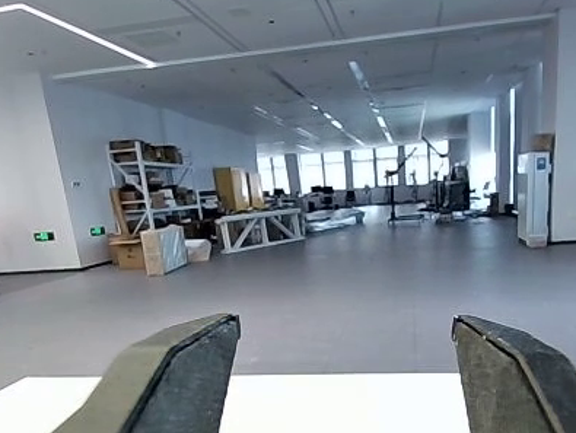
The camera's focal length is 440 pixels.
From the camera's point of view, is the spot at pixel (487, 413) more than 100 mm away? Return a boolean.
False
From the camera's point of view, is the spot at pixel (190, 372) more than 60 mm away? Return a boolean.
True
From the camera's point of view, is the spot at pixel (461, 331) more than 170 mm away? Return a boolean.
False
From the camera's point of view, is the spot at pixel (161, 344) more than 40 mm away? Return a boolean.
True
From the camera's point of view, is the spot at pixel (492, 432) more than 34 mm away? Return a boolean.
True
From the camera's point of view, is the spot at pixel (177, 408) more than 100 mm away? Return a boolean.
False
